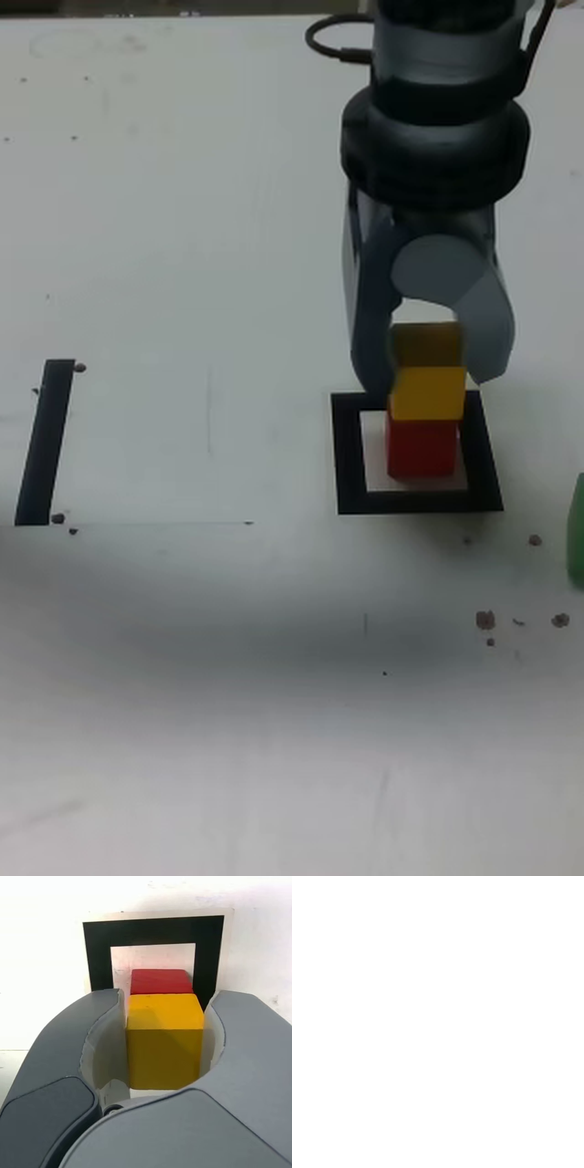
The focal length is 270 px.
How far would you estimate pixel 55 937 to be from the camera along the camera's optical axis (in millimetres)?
188

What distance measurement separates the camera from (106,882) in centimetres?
17.1

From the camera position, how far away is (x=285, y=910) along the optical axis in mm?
185

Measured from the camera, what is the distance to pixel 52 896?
6.84 inches

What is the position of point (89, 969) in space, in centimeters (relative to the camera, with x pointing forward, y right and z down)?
(20.1, -4.4, -4.0)

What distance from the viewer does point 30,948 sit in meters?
0.191

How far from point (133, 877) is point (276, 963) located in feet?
0.394

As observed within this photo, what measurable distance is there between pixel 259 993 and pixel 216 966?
0.043m

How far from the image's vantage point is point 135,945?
193 mm

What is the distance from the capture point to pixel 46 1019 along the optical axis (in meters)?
0.224

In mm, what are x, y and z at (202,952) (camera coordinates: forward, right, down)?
(198, 41, -51)

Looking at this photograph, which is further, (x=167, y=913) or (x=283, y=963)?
(x=283, y=963)

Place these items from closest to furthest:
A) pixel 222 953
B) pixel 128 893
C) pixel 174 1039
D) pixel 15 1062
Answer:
pixel 174 1039 < pixel 128 893 < pixel 222 953 < pixel 15 1062

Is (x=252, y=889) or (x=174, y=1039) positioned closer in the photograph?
(x=174, y=1039)

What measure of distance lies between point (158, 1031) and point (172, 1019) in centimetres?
1.1

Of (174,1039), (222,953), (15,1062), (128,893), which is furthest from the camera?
(15,1062)

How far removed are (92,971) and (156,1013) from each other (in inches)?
3.44

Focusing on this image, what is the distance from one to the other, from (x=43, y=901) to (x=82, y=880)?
30 mm

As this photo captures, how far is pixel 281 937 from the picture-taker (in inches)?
7.65

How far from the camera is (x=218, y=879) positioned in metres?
0.173

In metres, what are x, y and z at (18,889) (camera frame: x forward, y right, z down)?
(0.170, -0.086, -0.089)

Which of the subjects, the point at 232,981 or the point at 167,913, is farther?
the point at 232,981

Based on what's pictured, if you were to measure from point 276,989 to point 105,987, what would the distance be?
0.435ft
